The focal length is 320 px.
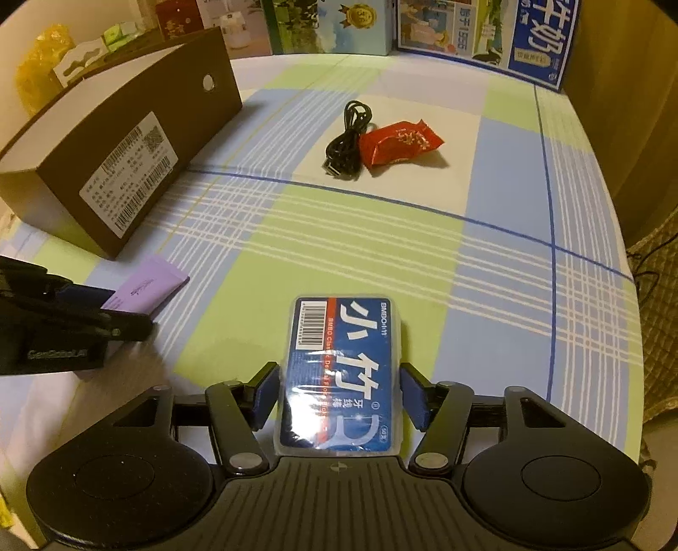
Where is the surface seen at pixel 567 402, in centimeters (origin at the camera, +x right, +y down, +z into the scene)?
(14.1, 6.9, 14.9)

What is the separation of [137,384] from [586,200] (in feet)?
1.340

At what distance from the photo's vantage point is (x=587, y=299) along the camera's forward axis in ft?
0.592

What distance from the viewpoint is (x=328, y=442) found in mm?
112

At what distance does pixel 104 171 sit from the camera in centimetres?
19.1

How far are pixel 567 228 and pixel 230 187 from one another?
297 millimetres

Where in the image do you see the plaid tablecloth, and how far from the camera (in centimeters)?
[487,297], 19.0 centimeters

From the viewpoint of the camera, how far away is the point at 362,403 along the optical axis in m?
0.119

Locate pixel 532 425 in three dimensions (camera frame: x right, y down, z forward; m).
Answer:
(0.054, 0.037, 0.070)

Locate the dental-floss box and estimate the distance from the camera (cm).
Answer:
(344, 373), 12.6 cm

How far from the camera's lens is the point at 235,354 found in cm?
18.5

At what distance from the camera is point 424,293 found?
0.642 ft

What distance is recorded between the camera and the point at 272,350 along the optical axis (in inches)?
7.28

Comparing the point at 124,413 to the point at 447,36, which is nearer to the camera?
the point at 124,413

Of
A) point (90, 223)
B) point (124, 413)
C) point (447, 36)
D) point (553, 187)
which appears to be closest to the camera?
point (124, 413)

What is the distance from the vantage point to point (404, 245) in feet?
0.704

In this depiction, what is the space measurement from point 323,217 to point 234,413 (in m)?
0.180

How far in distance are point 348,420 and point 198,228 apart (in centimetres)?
20.1

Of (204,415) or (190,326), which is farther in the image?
(190,326)
